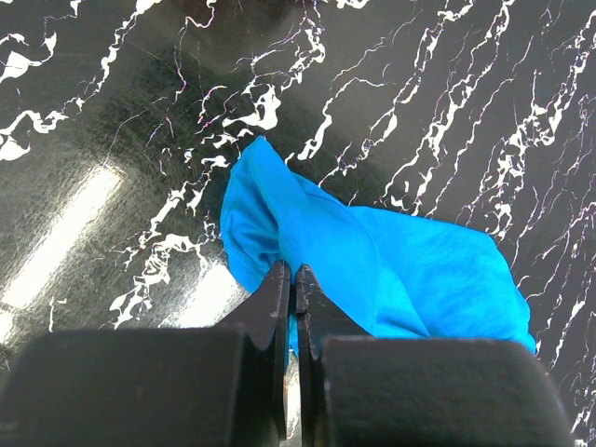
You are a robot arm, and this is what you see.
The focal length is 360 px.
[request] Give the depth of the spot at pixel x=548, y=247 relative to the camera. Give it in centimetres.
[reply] 45.7 centimetres
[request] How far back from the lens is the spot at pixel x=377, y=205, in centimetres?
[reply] 37.0 centimetres
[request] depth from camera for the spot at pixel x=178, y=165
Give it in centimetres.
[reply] 30.4 centimetres
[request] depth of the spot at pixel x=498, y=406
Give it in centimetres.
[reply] 3.0 centimetres
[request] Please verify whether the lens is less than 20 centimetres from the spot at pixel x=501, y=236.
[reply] no
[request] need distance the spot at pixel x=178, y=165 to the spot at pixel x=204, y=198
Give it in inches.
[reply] 1.4 inches
